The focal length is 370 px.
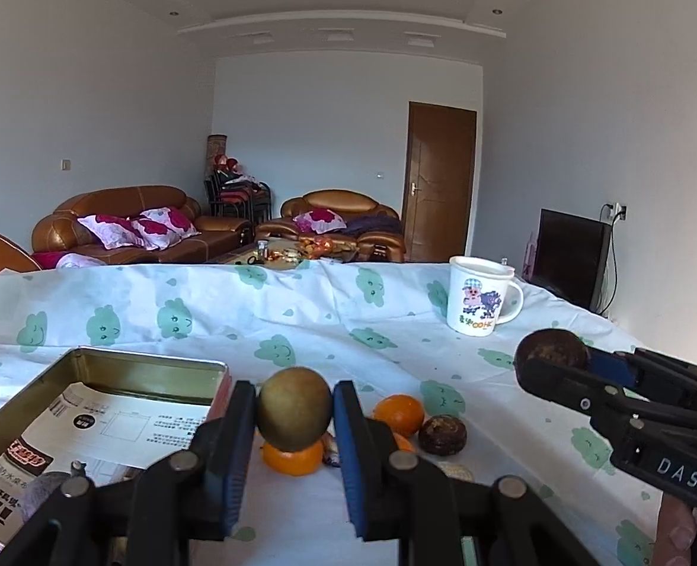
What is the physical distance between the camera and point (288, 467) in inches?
8.05

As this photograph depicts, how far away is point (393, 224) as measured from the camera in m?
3.847

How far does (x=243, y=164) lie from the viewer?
4.458m

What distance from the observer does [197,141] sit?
4073 millimetres

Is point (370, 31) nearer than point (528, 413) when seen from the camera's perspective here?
No

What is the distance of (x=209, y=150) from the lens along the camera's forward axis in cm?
436.4

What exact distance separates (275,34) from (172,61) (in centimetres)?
125.0

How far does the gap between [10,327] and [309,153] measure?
4.408m

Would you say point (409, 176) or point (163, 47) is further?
point (409, 176)

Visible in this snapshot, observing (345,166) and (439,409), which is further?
(345,166)

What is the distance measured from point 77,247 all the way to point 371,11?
11.711ft

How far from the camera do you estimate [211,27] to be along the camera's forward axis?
3172 mm

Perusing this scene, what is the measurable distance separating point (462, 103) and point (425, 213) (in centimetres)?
154.2

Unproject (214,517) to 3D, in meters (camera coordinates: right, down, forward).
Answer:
(-0.026, 0.049, 0.060)

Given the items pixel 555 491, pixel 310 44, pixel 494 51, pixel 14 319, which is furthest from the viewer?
pixel 310 44

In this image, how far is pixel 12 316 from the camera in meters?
0.298

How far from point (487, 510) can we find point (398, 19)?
163.19 inches

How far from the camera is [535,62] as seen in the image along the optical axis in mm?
2400

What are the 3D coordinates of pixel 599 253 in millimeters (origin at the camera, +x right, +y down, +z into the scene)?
(1167, -150, 1375)

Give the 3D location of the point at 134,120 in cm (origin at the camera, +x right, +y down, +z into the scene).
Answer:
(-203.0, -165.1, 284.7)

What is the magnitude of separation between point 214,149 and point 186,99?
2.821 ft

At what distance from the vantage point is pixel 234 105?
14.050 ft

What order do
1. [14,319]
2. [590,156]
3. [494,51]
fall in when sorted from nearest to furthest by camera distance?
[14,319], [590,156], [494,51]
